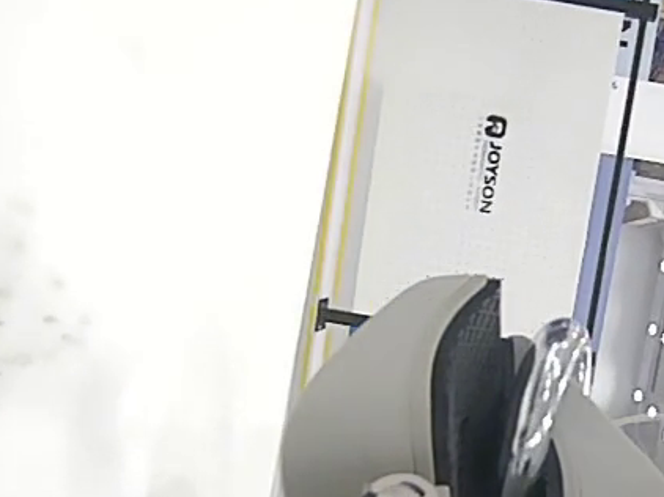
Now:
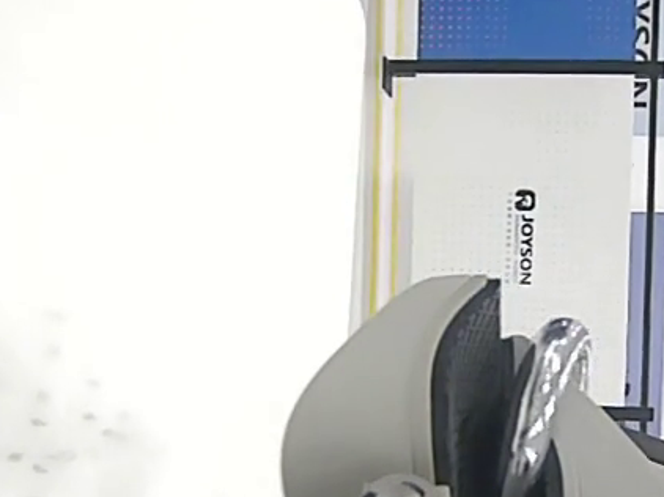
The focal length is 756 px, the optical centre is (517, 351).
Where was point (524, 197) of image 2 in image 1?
[495, 123]
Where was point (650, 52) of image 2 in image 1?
out of view
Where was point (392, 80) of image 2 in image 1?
out of view
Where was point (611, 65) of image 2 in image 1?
out of view
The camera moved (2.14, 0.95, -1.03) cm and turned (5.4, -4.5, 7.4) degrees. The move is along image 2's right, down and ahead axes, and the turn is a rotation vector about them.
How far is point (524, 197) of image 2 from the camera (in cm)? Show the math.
Same point in image 1: (495, 123)
Lens distortion: small
With the camera's turn undone = (495, 123) rotated by (-5.4, 4.5, -7.4) degrees = (530, 200)
Shift in x = 530 - 524 = 6 px, too small to triangulate
Estimated depth: about 318.5 cm
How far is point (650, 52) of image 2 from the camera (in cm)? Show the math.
Same point in image 1: out of view, so can't triangulate
Estimated depth: about 311.8 cm
